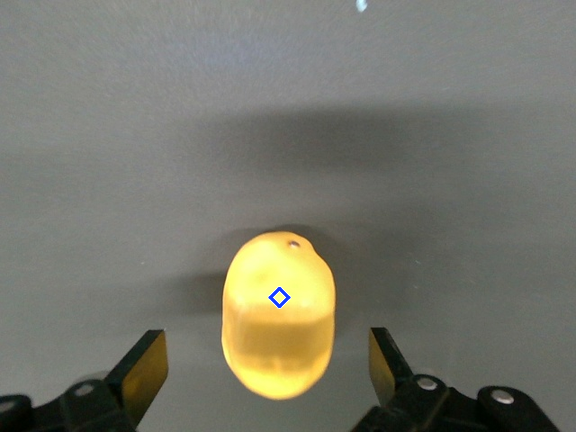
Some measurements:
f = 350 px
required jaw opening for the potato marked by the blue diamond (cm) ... 5.4
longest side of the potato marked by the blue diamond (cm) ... 8.4
